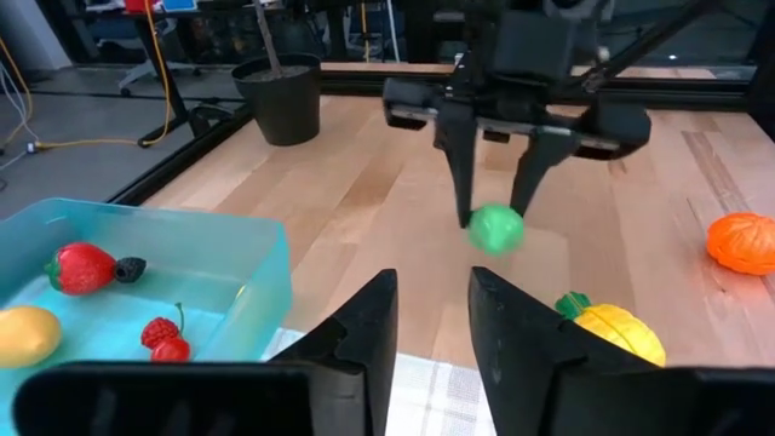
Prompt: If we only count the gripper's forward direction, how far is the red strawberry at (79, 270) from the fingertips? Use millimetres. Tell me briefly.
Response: Looks like 195mm.

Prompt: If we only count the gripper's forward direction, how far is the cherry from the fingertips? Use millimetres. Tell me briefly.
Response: Looks like 124mm.

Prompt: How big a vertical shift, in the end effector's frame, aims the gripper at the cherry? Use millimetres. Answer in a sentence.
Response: Nudge it 118mm down.

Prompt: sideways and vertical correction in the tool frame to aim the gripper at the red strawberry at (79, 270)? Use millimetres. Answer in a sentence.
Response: It's 273mm to the left and 94mm down in the gripper's frame.

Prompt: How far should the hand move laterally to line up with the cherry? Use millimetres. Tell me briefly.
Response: Best guess: 159mm to the left.

